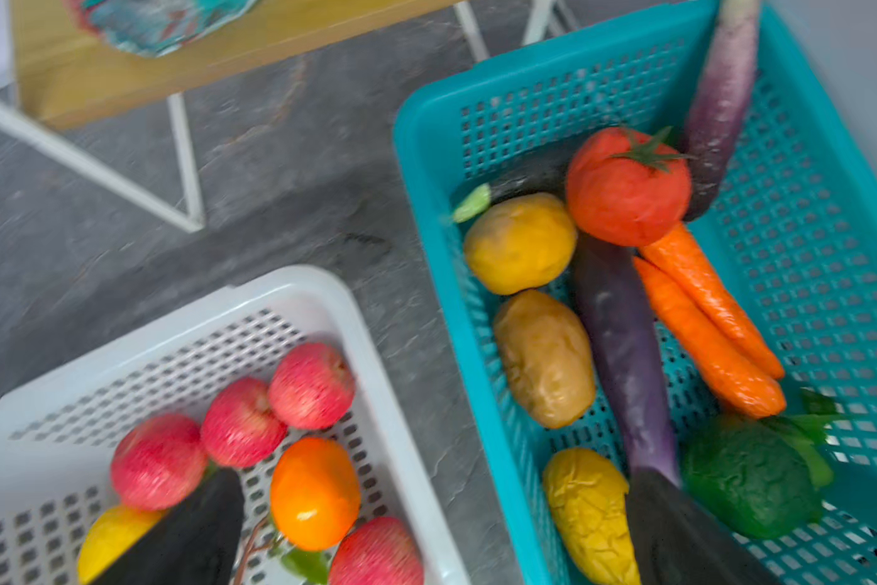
does the teal basket at column 576, row 43 fall within 20 in of gripper tips
Return a boolean. -> true
